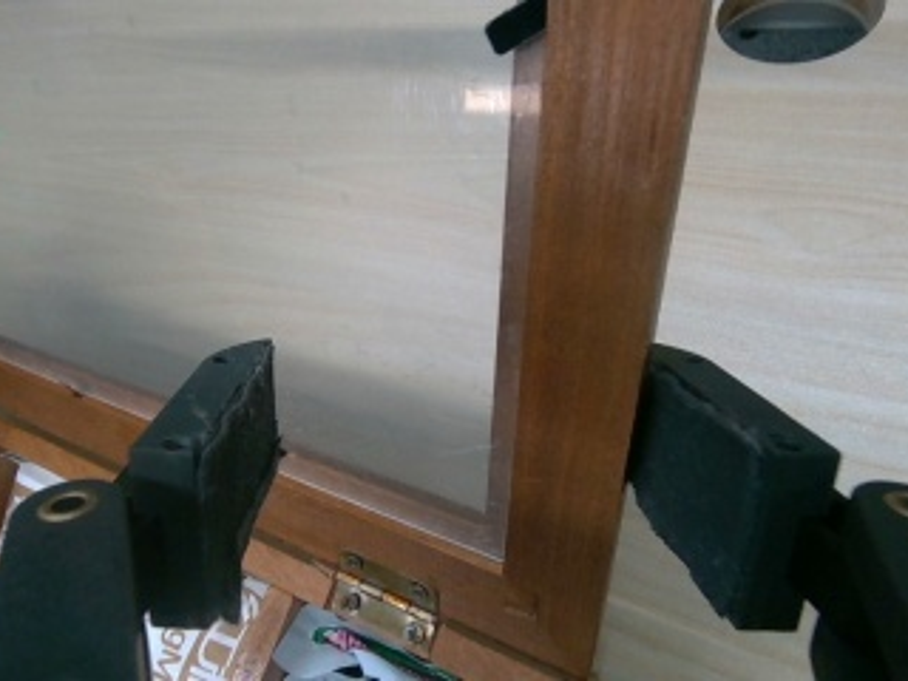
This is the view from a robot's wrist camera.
Operator: If the lid is the target, which direction of camera turn would worsen the aim, right or left?
Robot: right
Operator: If you cropped inward from the left edge of this photo, which would be cut off first, the hinge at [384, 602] or the lid?
Robot: the lid
Operator: If the two objects were slid sideways until they lined up along the camera's line of sight, which would block the other from view, the hinge or the lid?
Robot: the hinge
Operator: If your eyes travel up the frame, which of the lid or the hinge is the final one they meet?
Robot: the lid
Operator: If you rotated this photo by 180 degrees, would the lid be the lower of the two, compared with the hinge?
Robot: yes
